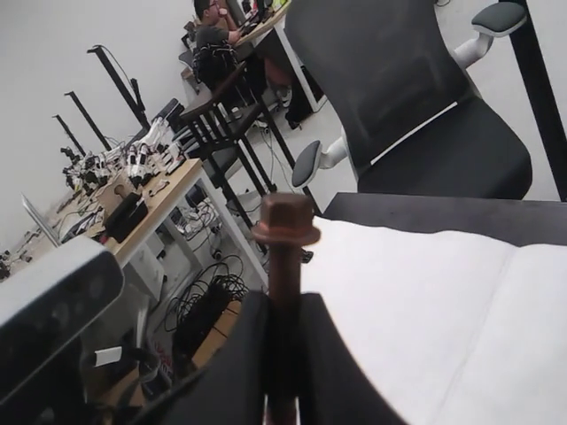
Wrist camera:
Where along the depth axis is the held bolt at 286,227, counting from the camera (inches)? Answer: 4.2 inches.
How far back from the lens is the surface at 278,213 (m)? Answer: 0.107 meters.
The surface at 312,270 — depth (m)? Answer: 0.625 meters.
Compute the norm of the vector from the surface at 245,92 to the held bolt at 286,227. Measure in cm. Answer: 284.6 centimeters.
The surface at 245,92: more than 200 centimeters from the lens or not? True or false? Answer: True.
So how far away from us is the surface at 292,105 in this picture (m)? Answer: 3.629 meters.
